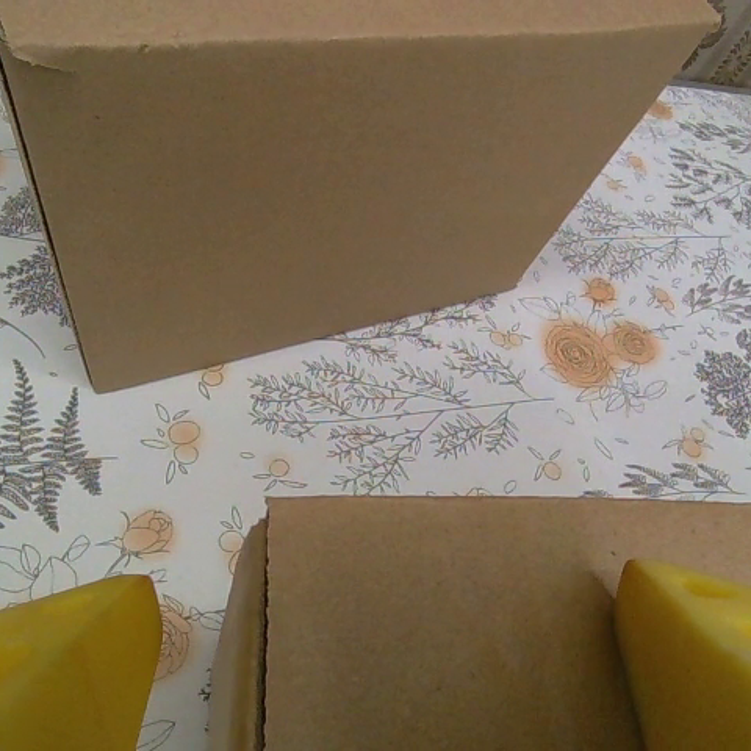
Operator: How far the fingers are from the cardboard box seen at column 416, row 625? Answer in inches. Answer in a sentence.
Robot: Right now, the cardboard box seen at column 416, row 625 is 0.3 inches from the gripper tips.
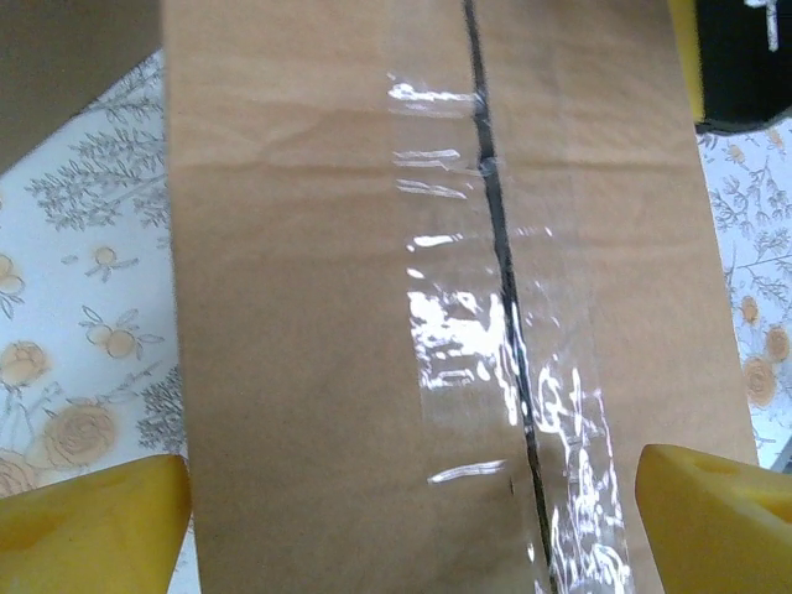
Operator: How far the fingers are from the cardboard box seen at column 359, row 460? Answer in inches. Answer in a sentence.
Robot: Right now, the cardboard box seen at column 359, row 460 is 0.4 inches from the gripper tips.
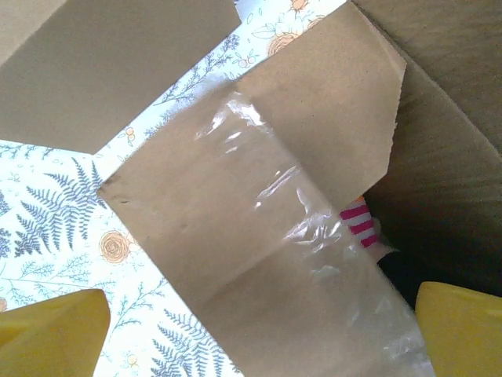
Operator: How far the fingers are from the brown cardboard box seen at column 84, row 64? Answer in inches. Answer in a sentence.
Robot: Right now, the brown cardboard box seen at column 84, row 64 is 8.8 inches from the gripper tips.
